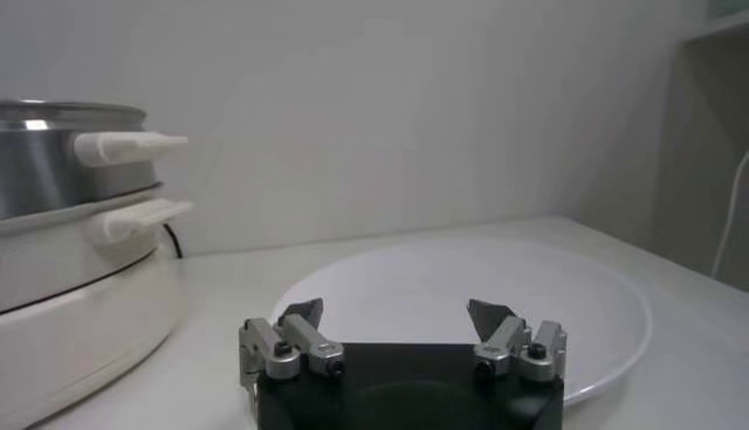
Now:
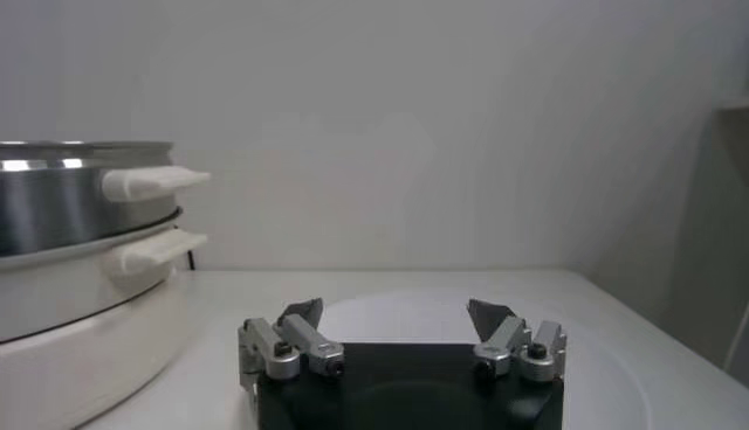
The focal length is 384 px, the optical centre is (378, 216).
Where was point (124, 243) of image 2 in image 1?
[105, 210]
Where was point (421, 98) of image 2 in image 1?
[394, 58]
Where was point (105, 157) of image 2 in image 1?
[74, 120]
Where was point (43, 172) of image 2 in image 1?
[8, 134]
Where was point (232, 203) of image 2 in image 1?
[213, 186]
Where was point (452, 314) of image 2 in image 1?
[448, 263]
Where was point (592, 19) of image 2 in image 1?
out of view
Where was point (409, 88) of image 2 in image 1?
[380, 48]
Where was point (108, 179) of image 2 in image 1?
[80, 140]
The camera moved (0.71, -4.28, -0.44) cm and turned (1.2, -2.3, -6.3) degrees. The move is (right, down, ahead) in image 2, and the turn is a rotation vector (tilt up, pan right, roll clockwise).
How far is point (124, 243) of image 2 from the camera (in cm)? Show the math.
Match in image 1: (105, 210)
Lens distortion: small
Corrected for the turn = (105, 210) rotated by (-1.2, 2.3, 6.3) degrees = (130, 190)
Disparity in y = 190 − 243 = -53 px
Pixels from centre = 190 − 216 = -26 px
Depth = (focal length × move down − pixels from centre × move ahead) ÷ disparity = (384 × (-4.28) − (-26) × (-0.44)) ÷ (-53) = (-1643.52 − 11.44) ÷ (-53) = -1654.96 ÷ (-53) = 31.2 cm
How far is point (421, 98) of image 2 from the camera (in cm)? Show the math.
Match in image 1: (394, 58)
Lens distortion: small
Corrected for the turn = (394, 58) rotated by (-1.2, 2.3, 6.3) degrees = (426, 70)
Disparity in y = 70 − 98 = -28 px
Pixels from centre = 70 − 216 = -146 px
Depth = (focal length × move down − pixels from centre × move ahead) ÷ disparity = (384 × (-4.28) − (-146) × (-0.44)) ÷ (-28) = (-1643.52 − 64.24) ÷ (-28) = -1707.76 ÷ (-28) = 61.0 cm
